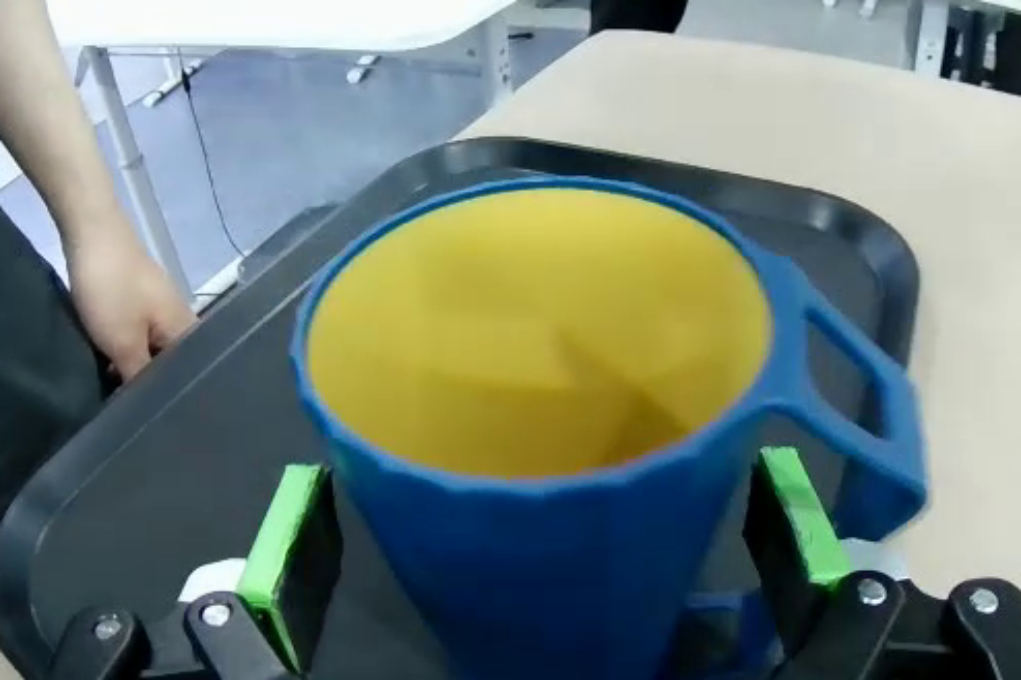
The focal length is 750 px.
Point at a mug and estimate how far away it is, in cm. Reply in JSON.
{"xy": [546, 364], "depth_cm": 15.8}
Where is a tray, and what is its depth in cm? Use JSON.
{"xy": [160, 492], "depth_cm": 23.5}
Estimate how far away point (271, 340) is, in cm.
30.1
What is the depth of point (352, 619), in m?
0.20
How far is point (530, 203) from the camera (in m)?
0.15
